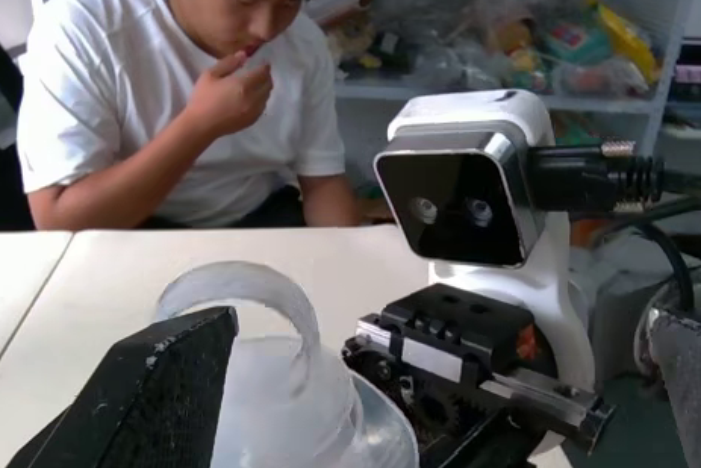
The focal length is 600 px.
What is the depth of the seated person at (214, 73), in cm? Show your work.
Real size: about 45.0 cm
Opposite edges: (25, 76), (334, 72)
Size in pixels = sqrt((334 - 25)^2 + (76 - 72)^2) = 309 px
Distance = focal length * real size / size in pixels = 600 * 45.0 / 309 = 87.4 cm
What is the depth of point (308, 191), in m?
1.052
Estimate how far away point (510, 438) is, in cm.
16.0
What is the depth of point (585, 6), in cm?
150.9
